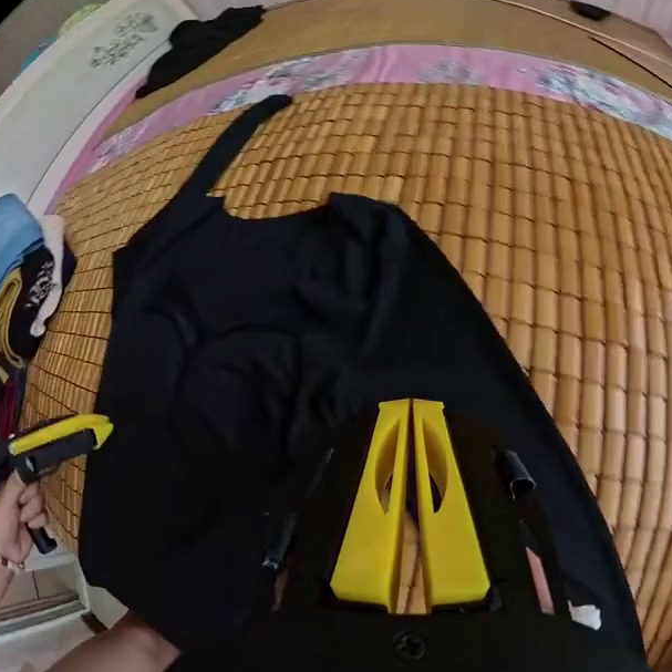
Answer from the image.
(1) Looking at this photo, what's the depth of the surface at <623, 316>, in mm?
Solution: Approximately 196mm.
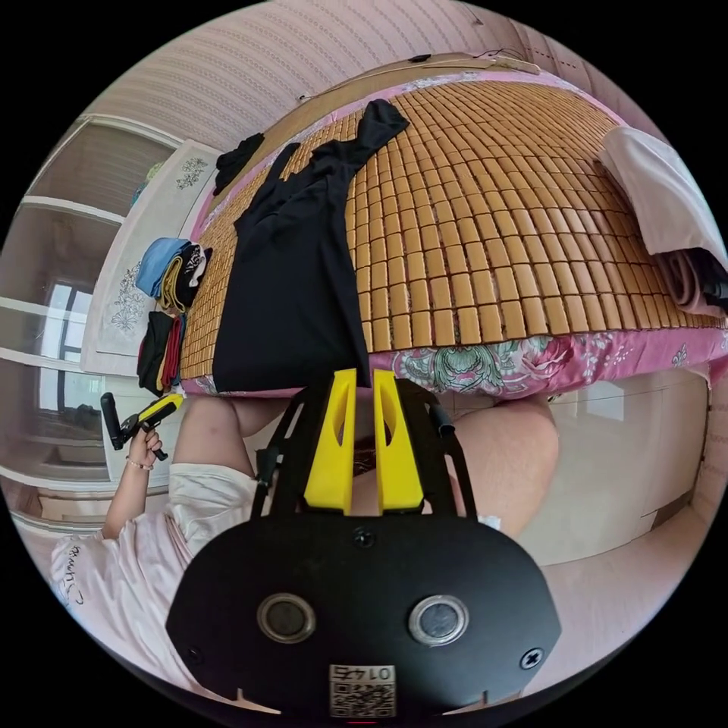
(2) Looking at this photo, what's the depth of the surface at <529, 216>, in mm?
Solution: Approximately 152mm.
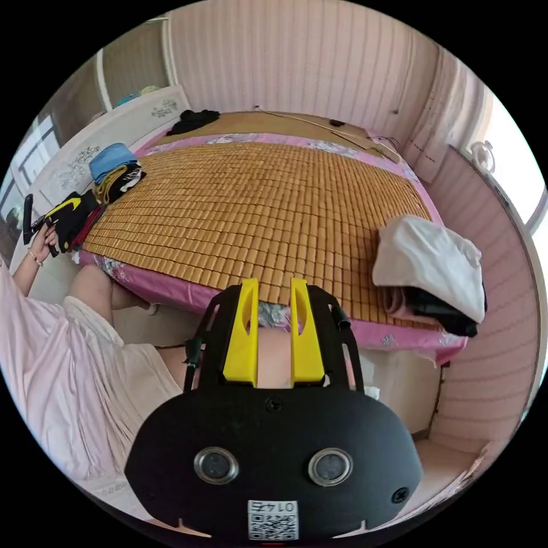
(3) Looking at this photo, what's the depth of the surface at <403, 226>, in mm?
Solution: Approximately 308mm.
